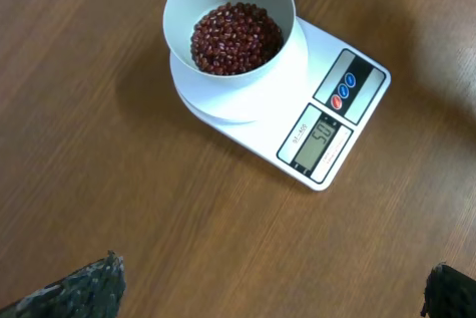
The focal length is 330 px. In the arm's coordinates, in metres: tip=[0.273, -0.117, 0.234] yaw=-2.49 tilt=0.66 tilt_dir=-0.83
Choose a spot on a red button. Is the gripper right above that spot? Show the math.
Red button: at (336, 100)
Spot straight below the gripper: (294, 246)
Offset right in the picture ≈ 0.044 m
Offset up in the picture ≈ 0.151 m
Picture right, in the arm's axes = (cos(yaw), sin(yaw)) = (cos(-2.49), sin(-2.49)) = (-0.795, -0.606)
Picture up, in the arm's axes = (-sin(yaw), cos(yaw)) = (0.606, -0.795)
Move = offset right · picture right + offset up · picture up = 0.044 · (-0.795, -0.606) + 0.151 · (0.606, -0.795) = (0.057, -0.147) m
Target = tip + move = (0.273, -0.117) + (0.057, -0.147) = (0.330, -0.264) m
Length of the move = √(0.057² + (-0.147)²) = 0.158 m
Lined up (within 0.02 m)? 0.158 ≥ 0.02, so no
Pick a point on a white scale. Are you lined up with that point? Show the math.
White scale: at (296, 115)
Spot straight below the gripper: (294, 246)
Offset right in the picture ≈ 0.002 m
Offset up in the picture ≈ 0.133 m
Picture right, in the arm's axes = (cos(yaw), sin(yaw)) = (cos(-2.49), sin(-2.49)) = (-0.795, -0.606)
Picture up, in the arm's axes = (-sin(yaw), cos(yaw)) = (0.606, -0.795)
Move = offset right · picture right + offset up · picture up = 0.002 · (-0.795, -0.606) + 0.133 · (0.606, -0.795) = (0.079, -0.107) m
Target = tip + move = (0.273, -0.117) + (0.079, -0.107) = (0.352, -0.224) m
Length of the move = √(0.079² + (-0.107)²) = 0.133 m
Lined up (within 0.02 m)? 0.133 ≥ 0.02, so no
